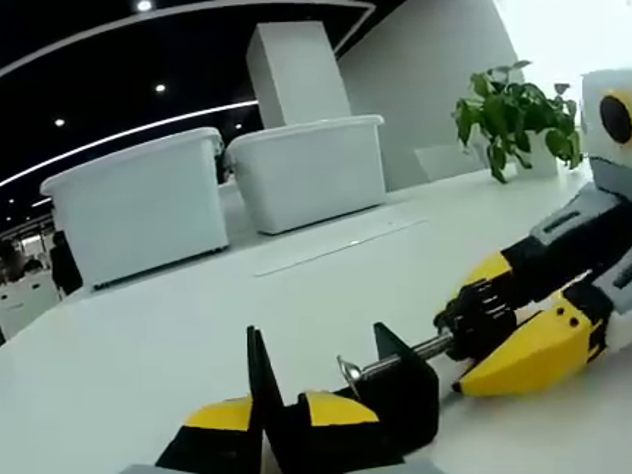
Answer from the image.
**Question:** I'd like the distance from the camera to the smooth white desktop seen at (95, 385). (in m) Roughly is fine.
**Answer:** Approximately 0.17 metres

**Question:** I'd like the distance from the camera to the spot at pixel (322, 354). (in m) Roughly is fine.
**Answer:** Approximately 0.18 metres

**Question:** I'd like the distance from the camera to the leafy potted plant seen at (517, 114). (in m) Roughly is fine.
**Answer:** Approximately 0.62 metres

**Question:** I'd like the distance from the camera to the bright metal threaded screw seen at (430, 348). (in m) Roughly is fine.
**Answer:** Approximately 0.11 metres

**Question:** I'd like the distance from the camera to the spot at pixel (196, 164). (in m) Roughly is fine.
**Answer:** Approximately 0.61 metres

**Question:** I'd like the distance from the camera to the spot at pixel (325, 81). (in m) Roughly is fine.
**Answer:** Approximately 2.88 metres

